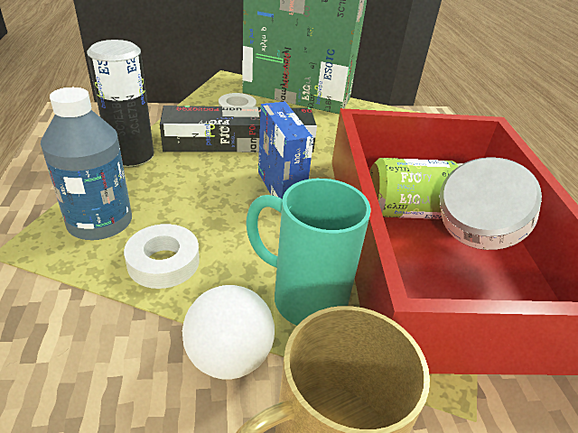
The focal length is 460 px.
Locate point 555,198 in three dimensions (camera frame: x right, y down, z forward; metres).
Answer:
(0.253, -0.018, 0.436)

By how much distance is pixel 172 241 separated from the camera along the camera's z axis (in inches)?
17.04

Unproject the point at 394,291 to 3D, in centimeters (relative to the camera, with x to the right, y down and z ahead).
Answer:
(7.4, 5.3, 32.2)

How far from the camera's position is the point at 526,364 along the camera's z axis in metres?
0.356

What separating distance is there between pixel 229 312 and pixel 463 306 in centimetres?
16.0

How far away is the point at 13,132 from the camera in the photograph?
2083mm

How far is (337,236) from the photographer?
0.319 metres

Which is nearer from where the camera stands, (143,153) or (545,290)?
(545,290)

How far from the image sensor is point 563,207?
425 mm

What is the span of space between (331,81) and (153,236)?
37.1 centimetres

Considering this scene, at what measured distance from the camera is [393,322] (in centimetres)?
27.9

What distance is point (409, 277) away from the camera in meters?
0.435

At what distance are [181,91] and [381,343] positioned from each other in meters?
0.805

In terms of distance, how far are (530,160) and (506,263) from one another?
11.4 centimetres

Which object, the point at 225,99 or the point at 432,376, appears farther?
the point at 225,99

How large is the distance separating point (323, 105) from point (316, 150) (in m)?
0.117

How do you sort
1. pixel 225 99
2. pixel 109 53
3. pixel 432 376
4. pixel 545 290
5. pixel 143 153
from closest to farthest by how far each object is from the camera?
1. pixel 432 376
2. pixel 545 290
3. pixel 109 53
4. pixel 143 153
5. pixel 225 99

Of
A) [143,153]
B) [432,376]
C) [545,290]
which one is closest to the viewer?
[432,376]

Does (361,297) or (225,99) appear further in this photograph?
(225,99)

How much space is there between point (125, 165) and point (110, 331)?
0.761ft

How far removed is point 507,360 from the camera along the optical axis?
35.1cm

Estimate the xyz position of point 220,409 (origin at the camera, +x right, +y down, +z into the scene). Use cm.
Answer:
(-4.8, 13.7, 32.7)

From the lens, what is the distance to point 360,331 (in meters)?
0.295
